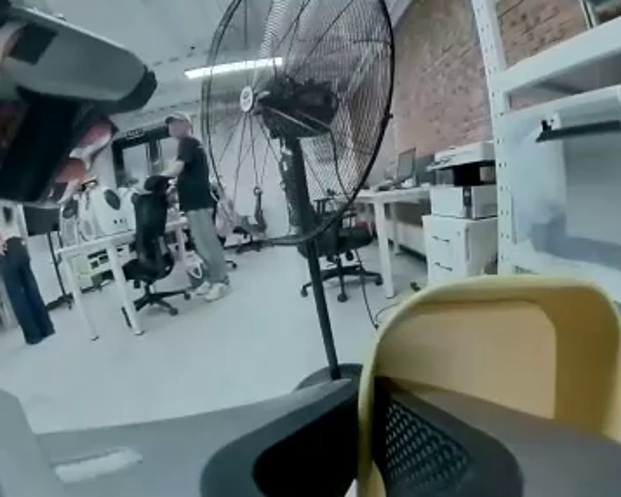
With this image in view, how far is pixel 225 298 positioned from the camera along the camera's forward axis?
251.7 centimetres

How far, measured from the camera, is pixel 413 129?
2.244 m

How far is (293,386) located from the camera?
1.136m

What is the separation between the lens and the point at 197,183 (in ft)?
7.795

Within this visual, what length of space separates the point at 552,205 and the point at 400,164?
1.727m

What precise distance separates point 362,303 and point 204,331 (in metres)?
1.155

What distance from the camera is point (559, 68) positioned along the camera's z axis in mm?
283

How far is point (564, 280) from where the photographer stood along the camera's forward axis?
8.7 centimetres

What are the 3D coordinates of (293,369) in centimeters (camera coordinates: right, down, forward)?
(-10.4, 60.1, 126.9)

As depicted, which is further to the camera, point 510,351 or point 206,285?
point 206,285

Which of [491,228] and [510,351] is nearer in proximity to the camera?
[510,351]

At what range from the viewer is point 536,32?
0.709 metres

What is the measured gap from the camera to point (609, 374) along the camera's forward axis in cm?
7.6

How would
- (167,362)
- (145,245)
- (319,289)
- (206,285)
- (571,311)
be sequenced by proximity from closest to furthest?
1. (571,311)
2. (319,289)
3. (167,362)
4. (145,245)
5. (206,285)

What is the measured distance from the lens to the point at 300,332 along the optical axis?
162.0cm

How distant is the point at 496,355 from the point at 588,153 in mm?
407

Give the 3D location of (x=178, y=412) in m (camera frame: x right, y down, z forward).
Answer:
(-0.627, 0.721, 1.065)

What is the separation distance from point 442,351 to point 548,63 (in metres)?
0.578

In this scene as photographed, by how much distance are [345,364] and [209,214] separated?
195.3cm

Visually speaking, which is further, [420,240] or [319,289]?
[420,240]

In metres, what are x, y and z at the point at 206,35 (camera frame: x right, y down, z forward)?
(-1.351, -2.456, 2.631)

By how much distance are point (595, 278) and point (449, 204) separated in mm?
900

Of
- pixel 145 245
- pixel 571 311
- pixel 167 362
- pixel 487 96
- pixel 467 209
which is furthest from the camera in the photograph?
pixel 145 245
